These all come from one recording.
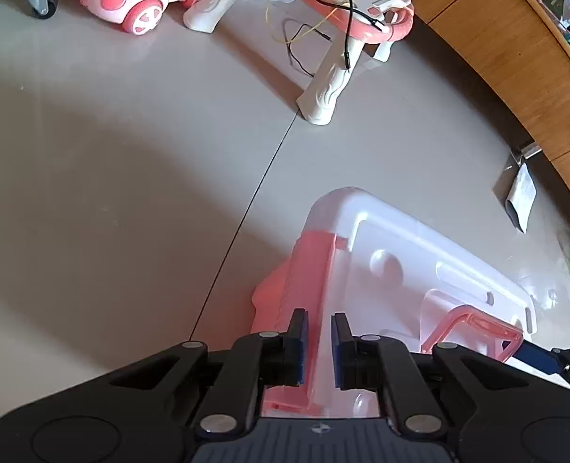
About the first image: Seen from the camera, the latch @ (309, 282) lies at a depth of 19.4 centimetres.
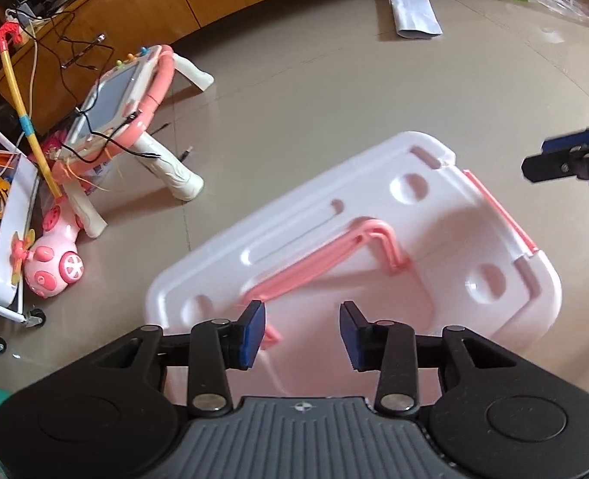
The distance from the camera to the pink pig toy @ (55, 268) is 46.5 centimetres.
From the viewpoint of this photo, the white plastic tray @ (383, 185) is 23.3 centimetres away.
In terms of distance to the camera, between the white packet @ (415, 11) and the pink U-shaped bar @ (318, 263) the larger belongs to the white packet.
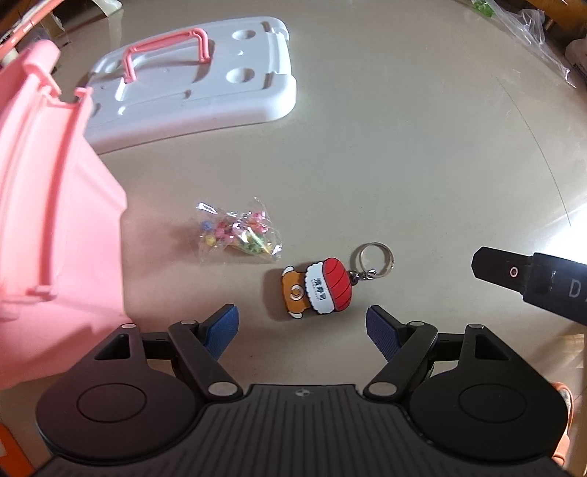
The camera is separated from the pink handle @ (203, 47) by 22.9 centimetres.
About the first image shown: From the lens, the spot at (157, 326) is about 29.3 centimetres away.
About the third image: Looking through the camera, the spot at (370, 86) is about 25.6 centimetres away.
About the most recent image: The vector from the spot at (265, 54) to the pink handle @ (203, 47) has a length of 7.1 centimetres.
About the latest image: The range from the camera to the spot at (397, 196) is 21.8 centimetres.
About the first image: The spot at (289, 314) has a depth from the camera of 18.8 centimetres.
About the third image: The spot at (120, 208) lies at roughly 19.4 centimetres from the camera.
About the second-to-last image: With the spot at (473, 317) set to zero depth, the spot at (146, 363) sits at -10.5 centimetres.
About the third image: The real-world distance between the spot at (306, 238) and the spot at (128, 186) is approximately 17.0 centimetres.
